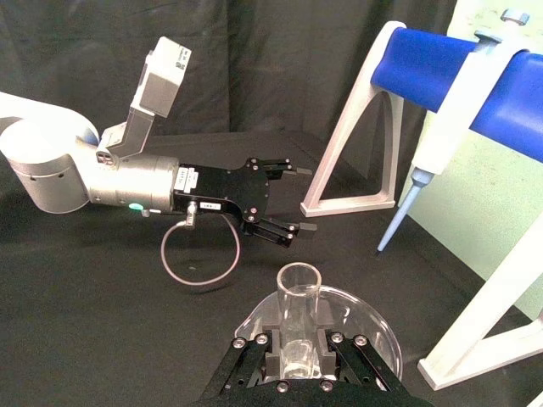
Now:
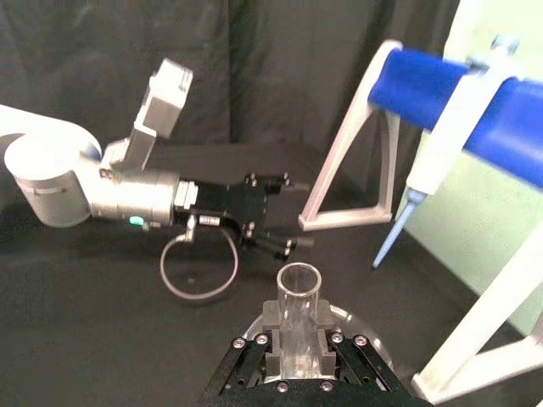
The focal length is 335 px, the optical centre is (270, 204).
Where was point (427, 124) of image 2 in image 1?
[431, 105]
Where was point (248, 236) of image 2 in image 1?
[249, 221]
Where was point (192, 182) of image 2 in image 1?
[192, 168]
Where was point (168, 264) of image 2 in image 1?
[169, 251]
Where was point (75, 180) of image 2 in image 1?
[72, 164]
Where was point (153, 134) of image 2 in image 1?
[151, 113]
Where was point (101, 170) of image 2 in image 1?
[98, 155]
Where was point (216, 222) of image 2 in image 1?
[217, 208]
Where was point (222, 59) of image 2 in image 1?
[221, 45]
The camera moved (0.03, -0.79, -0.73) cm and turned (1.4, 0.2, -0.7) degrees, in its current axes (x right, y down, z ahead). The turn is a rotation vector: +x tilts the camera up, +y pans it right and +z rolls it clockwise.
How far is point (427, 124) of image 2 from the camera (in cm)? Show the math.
Same point in image 1: (431, 105)
Lens distortion: small
Corrected for the turn = (431, 105) rotated by (-1.4, -0.2, 0.7) degrees = (430, 116)
Parallax in y = 116 - 124 = -8 px, too small to triangulate
Depth ≈ 34.9 cm
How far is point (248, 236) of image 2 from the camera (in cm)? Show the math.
Same point in image 1: (249, 221)
Lens distortion: small
Corrected for the turn = (249, 221) rotated by (-1.4, -0.2, 0.7) degrees = (248, 229)
Parallax in y = 229 - 236 = -7 px, too small to triangulate
Depth ≈ 33.6 cm
